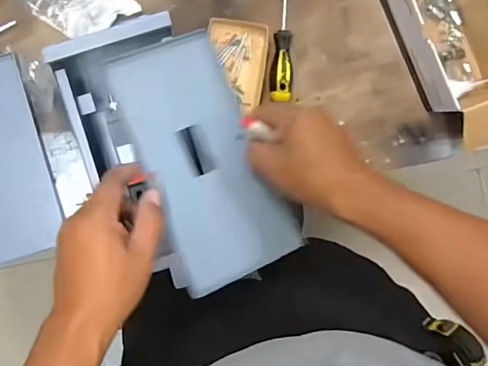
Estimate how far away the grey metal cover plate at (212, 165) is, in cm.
45.7
